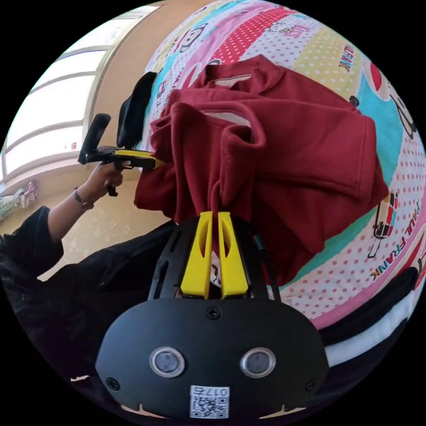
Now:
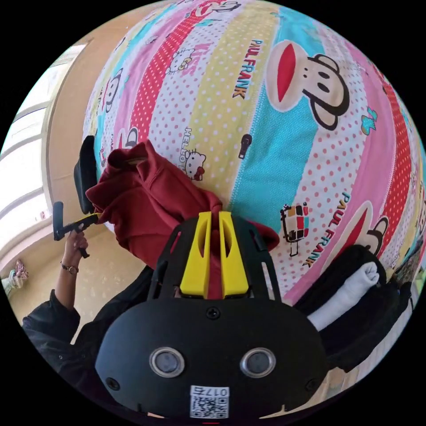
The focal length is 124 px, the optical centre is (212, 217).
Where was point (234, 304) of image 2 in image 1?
on the gripper
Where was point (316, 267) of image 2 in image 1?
[377, 283]
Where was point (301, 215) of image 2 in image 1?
[392, 206]
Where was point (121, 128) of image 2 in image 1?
[198, 62]
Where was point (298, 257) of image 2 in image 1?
[373, 261]
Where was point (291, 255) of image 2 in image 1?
[368, 256]
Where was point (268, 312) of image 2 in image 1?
on the gripper
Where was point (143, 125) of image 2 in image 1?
[231, 55]
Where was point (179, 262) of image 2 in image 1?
on the gripper
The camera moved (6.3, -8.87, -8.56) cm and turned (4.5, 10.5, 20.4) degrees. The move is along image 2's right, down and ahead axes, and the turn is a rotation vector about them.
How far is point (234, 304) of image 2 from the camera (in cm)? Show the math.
Match in image 1: it moves with the camera, so can't triangulate
Depth by eye: about 4.8 cm
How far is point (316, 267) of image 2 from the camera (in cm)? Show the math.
Match in image 1: (377, 283)
Lens distortion: too large to triangulate
Depth by eye: about 19.1 cm
